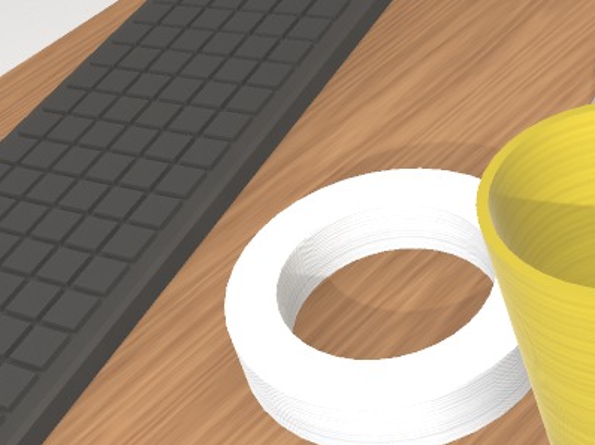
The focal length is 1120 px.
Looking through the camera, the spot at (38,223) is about 18.3 in away.
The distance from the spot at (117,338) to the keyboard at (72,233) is 2.3 in.
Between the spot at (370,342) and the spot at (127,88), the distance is 7.9 in.
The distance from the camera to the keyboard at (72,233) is 17.8 in.
